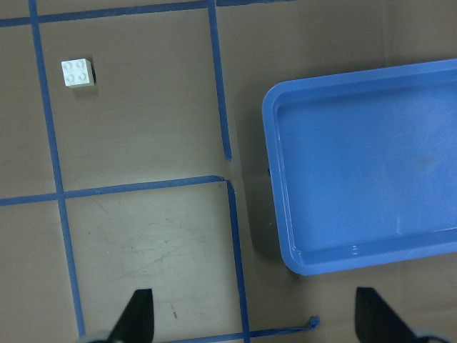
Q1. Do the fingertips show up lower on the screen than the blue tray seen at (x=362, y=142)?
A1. Yes.

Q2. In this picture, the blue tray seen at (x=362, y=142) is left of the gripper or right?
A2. Right.

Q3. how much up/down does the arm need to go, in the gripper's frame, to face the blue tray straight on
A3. 6.5 centimetres up.

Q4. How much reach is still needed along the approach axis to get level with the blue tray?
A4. 33.1 centimetres.

